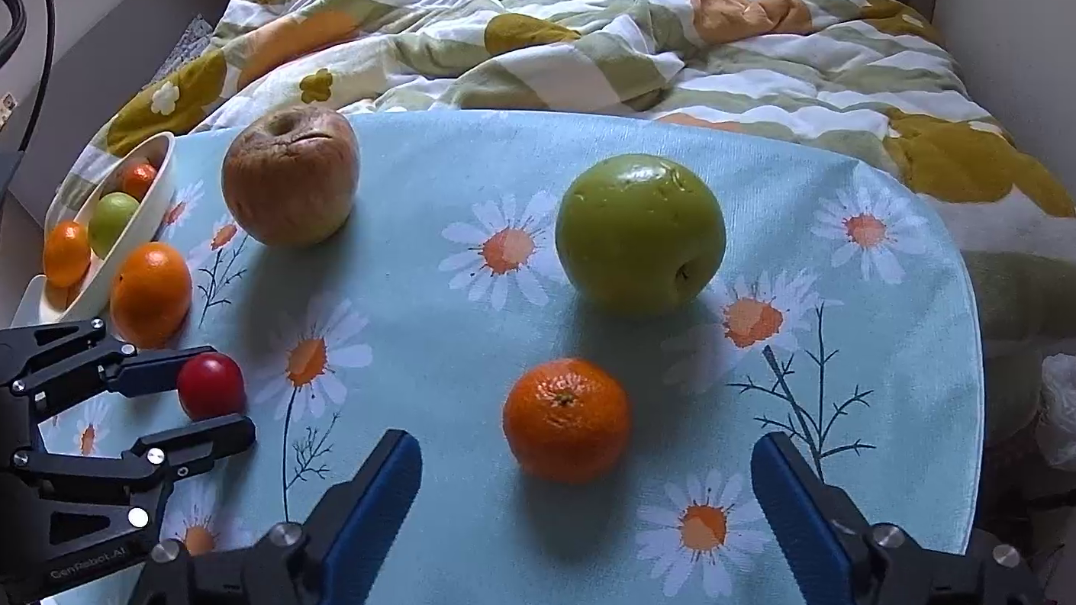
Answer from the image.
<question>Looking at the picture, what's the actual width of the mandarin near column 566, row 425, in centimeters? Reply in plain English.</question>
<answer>The width of the mandarin near column 566, row 425 is 3.5 cm.</answer>
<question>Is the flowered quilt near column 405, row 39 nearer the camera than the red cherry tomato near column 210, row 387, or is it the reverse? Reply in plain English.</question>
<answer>In the comparison between the flowered quilt near column 405, row 39 and the red cherry tomato near column 210, row 387, the closer to the camera is the red cherry tomato.</answer>
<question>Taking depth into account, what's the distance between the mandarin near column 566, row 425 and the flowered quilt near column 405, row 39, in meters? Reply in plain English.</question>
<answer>The direct distance between the mandarin near column 566, row 425 and the flowered quilt near column 405, row 39 works out to 0.731 m.</answer>
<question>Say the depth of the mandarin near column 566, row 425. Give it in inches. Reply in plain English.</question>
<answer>The mandarin near column 566, row 425 appears at a camera distance of 4.7 in.</answer>
